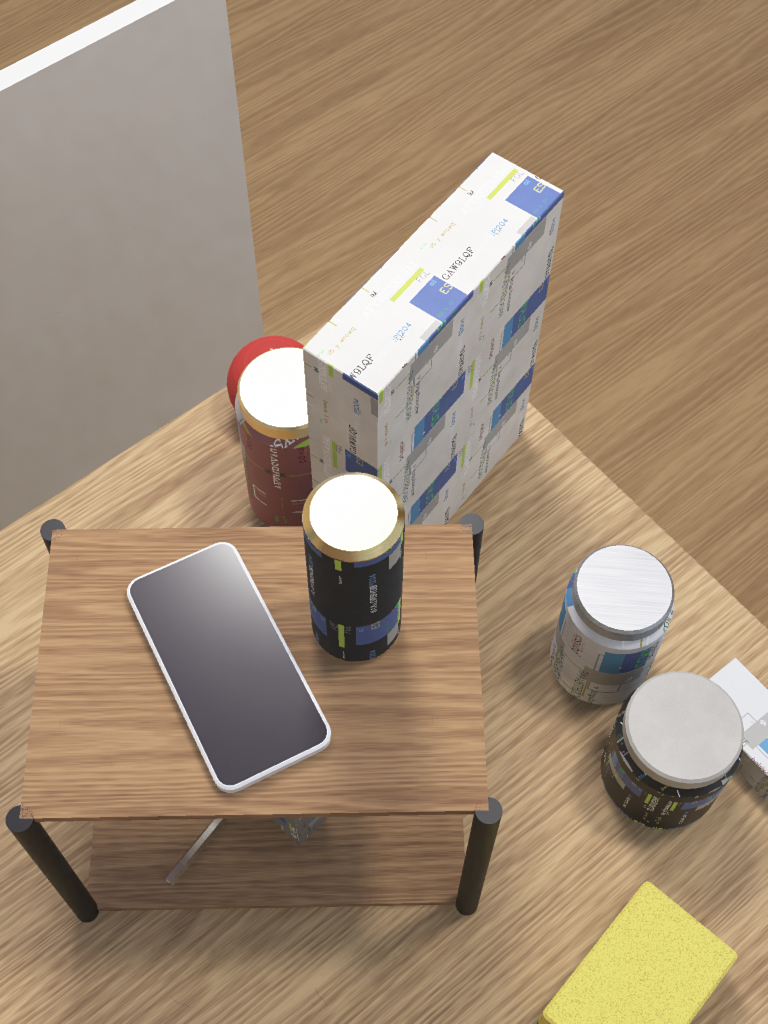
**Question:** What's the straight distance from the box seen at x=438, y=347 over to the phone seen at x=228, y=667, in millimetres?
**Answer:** My estimate is 236 millimeters.

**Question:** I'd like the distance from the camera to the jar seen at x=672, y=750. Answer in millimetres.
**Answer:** Looks like 897 millimeters.

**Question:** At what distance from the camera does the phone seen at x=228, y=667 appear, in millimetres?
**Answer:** The camera is 794 millimeters from the phone seen at x=228, y=667.

